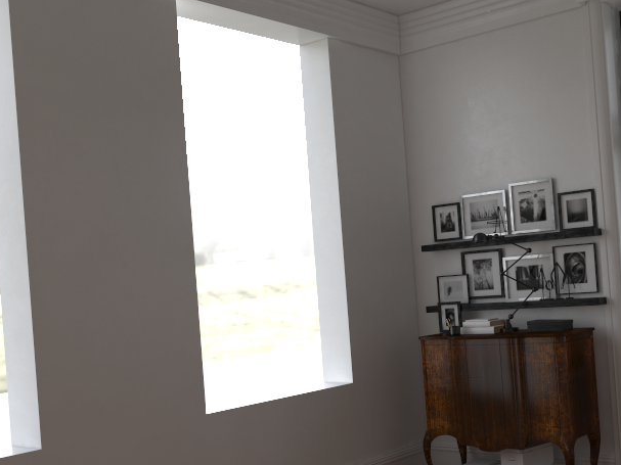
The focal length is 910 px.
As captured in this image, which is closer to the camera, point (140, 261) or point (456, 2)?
point (140, 261)

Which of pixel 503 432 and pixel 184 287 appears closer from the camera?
pixel 184 287

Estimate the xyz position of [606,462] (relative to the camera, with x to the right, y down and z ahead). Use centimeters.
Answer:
(227, 177, 693)

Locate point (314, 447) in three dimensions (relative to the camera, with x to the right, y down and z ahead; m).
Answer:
(0.03, 1.62, 6.77)

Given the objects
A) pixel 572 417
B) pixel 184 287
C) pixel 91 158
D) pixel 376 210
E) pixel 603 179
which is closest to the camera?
pixel 91 158

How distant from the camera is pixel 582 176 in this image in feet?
23.2

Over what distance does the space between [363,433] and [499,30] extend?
346cm

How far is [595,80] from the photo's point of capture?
23.0 feet

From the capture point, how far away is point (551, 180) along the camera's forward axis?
23.7 feet

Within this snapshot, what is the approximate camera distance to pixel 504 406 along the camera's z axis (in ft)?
22.0

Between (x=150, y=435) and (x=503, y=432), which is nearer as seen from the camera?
(x=150, y=435)

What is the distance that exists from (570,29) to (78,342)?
446cm

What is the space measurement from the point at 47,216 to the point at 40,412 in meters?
1.11

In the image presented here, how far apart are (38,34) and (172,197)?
1.31m

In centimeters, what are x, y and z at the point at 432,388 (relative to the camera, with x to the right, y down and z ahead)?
(97, 125, 718)

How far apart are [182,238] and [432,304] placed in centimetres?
281

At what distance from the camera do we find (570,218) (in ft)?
23.3

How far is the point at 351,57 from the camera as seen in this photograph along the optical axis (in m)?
7.60

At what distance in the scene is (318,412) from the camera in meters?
6.84

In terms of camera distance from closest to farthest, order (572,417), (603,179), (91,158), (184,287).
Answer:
(91,158)
(184,287)
(572,417)
(603,179)

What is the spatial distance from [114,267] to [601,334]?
12.4 feet

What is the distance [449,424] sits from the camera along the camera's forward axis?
7078 mm

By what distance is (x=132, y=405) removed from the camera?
5.47 metres
